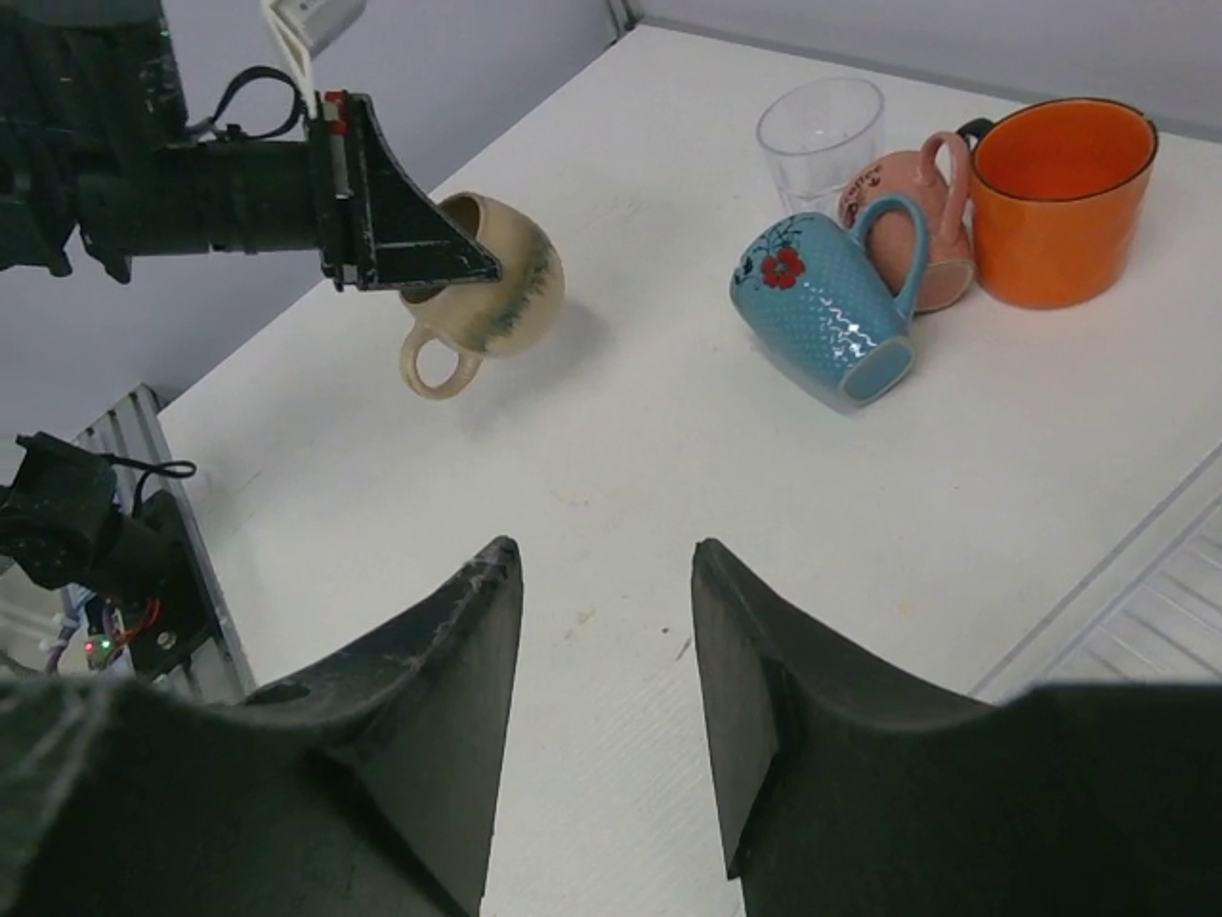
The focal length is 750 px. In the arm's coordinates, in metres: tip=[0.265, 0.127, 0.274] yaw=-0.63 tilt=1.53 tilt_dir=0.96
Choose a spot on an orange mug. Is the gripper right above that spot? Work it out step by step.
Orange mug: at (1062, 167)
Spot straight below the gripper: (813, 815)
Offset right in the picture ≈ 0.210 m
Offset up in the picture ≈ 0.331 m
Picture right, in the arm's axes = (cos(yaw), sin(yaw)) = (cos(-0.63), sin(-0.63)) = (0.808, -0.589)
Picture up, in the arm's axes = (-sin(yaw), cos(yaw)) = (0.589, 0.808)
Move = offset right × picture right + offset up × picture up = 0.210 × (0.808, -0.589) + 0.331 × (0.589, 0.808) = (0.365, 0.144) m
Goal = tip + move = (0.265, 0.127) + (0.365, 0.144) = (0.630, 0.271) m
Distance to move = √(0.365² + 0.144²) = 0.392 m
Lined up (within 0.02 m)? 0.392 ≥ 0.02, so no
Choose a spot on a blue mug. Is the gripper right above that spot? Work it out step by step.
Blue mug: at (808, 291)
Spot straight below the gripper: (813, 815)
Offset right in the picture ≈ 0.050 m
Offset up in the picture ≈ 0.262 m
Picture right, in the arm's axes = (cos(yaw), sin(yaw)) = (cos(-0.63), sin(-0.63)) = (0.808, -0.589)
Picture up, in the arm's axes = (-sin(yaw), cos(yaw)) = (0.589, 0.808)
Move = offset right × picture right + offset up × picture up = 0.050 × (0.808, -0.589) + 0.262 × (0.589, 0.808) = (0.195, 0.182) m
Goal = tip + move = (0.265, 0.127) + (0.195, 0.182) = (0.460, 0.309) m
Distance to move = √(0.195² + 0.182²) = 0.267 m
Lined up (within 0.02 m)? 0.267 ≥ 0.02, so no
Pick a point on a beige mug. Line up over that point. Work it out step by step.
Beige mug: at (482, 319)
Spot straight below the gripper: (813, 815)
Offset right in the picture ≈ -0.143 m
Offset up in the picture ≈ 0.274 m
Picture right, in the arm's axes = (cos(yaw), sin(yaw)) = (cos(-0.63), sin(-0.63)) = (0.808, -0.589)
Picture up, in the arm's axes = (-sin(yaw), cos(yaw)) = (0.589, 0.808)
Move = offset right × picture right + offset up × picture up = -0.143 × (0.808, -0.589) + 0.274 × (0.589, 0.808) = (0.046, 0.306) m
Goal = tip + move = (0.265, 0.127) + (0.046, 0.306) = (0.311, 0.433) m
Distance to move = √(0.046² + 0.306²) = 0.309 m
Already lined up (within 0.02 m)? 0.309 ≥ 0.02, so no
